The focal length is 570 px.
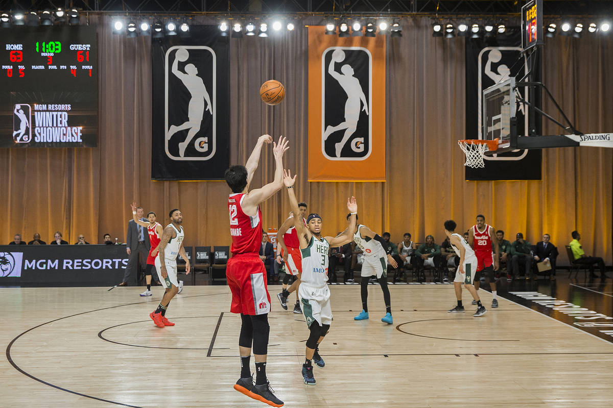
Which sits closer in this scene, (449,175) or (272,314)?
(272,314)

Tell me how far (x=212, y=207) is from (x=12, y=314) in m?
8.05

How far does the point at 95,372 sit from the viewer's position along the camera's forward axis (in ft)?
19.6

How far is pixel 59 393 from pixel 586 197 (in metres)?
16.8

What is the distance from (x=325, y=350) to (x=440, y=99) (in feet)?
40.3

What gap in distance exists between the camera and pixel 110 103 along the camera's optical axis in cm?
1705

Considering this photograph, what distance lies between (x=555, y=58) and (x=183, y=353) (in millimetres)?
15590

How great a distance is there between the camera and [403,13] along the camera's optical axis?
56.2ft

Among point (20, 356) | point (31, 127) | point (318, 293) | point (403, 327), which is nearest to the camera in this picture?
point (318, 293)

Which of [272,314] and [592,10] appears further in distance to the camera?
[592,10]

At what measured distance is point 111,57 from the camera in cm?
1706

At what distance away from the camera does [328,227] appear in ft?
57.0

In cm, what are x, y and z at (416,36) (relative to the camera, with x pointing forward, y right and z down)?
(1753, 337, -516)

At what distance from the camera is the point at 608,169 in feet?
58.4

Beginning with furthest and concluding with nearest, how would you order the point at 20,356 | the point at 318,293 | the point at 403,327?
the point at 403,327 > the point at 20,356 > the point at 318,293

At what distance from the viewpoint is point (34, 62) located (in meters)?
16.2

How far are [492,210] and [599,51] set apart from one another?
19.7ft

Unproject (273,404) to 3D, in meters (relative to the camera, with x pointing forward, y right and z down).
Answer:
(4.67, -0.27, 1.64)

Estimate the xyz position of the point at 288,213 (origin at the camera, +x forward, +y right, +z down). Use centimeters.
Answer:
(1728, -55, 29)

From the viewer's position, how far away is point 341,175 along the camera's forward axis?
16859mm

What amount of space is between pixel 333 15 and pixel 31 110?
9096 mm

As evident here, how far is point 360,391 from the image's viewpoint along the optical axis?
5.27m

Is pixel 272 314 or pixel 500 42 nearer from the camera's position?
pixel 272 314
